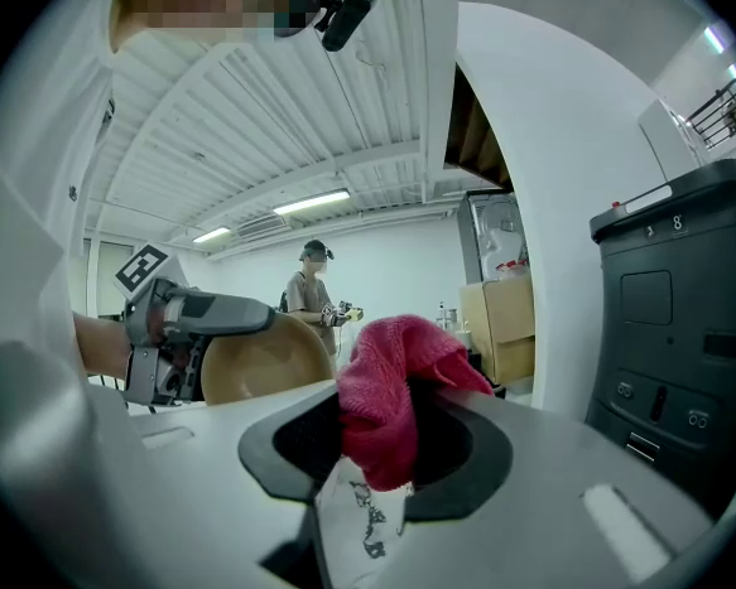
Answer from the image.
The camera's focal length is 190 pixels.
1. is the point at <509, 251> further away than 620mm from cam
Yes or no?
yes
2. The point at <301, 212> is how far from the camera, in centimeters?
332.5
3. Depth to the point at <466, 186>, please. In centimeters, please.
240.4
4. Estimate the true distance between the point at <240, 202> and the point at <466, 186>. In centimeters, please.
342.9
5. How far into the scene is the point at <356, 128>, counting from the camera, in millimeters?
1608
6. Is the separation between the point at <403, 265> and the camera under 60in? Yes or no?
no
